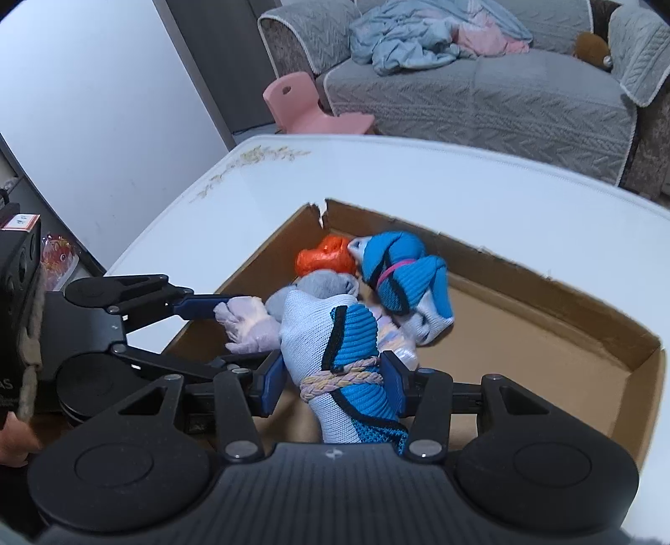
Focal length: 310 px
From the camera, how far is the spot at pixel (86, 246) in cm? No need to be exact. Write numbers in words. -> Ninety-six centimetres.
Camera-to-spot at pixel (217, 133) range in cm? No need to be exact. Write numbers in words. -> One hundred thirty-four centimetres.
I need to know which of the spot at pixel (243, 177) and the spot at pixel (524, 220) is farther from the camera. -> The spot at pixel (243, 177).
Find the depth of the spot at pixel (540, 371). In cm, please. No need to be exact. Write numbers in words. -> Eighteen centimetres.
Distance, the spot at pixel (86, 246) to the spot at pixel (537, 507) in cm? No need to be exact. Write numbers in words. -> One hundred forty centimetres.
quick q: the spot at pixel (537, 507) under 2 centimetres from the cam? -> No.
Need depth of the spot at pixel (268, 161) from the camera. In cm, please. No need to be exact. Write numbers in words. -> Forty-nine centimetres.
